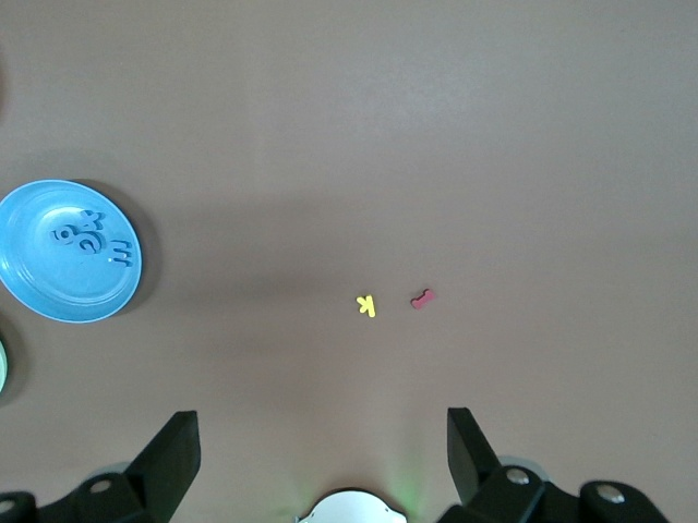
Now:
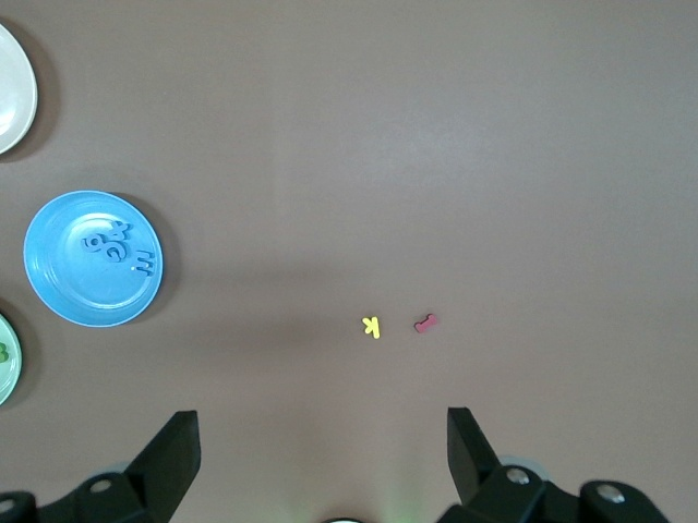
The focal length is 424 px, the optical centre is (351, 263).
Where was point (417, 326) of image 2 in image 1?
[413, 302]
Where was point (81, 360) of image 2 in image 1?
[69, 355]
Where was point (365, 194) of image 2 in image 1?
[353, 166]
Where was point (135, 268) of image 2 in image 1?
[113, 259]
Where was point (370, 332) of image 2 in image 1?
[365, 312]
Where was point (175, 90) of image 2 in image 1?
[132, 60]
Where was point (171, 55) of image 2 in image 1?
[123, 17]
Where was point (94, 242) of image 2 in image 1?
[64, 234]
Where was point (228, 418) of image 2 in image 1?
[226, 403]
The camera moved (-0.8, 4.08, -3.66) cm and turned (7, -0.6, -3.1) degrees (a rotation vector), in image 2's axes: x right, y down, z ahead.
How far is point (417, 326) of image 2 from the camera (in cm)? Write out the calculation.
Match in image 1: (413, 302)
Lens distortion: small
With the camera's turn undone = (413, 302) rotated by (-7, 0.6, 3.1) degrees = (415, 359)
Disparity in y = 359 - 326 = 33 px
Pixels from centre = 359 - 263 = 96 px
Depth = (focal length * move down - pixels from centre * move ahead) / disparity = (424 * 4.08 - 96 * (-3.66)) / 33 = (1729.92 - (-351.36)) / 33 = 2081.28 / 33 = 63.1 cm
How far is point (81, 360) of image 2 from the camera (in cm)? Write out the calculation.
Match in image 1: (69, 355)
Lens distortion: small
With the camera's turn undone = (69, 355) rotated by (-7, 0.6, 3.1) degrees = (60, 394)
Disparity in y = 394 - 360 = 34 px
Pixels from centre = 394 - 263 = 131 px
Depth = (focal length * move down - pixels from centre * move ahead) / disparity = (424 * 4.08 - 131 * (-3.66)) / 34 = (1729.92 - (-479.46)) / 34 = 2209.38 / 34 = 65.0 cm
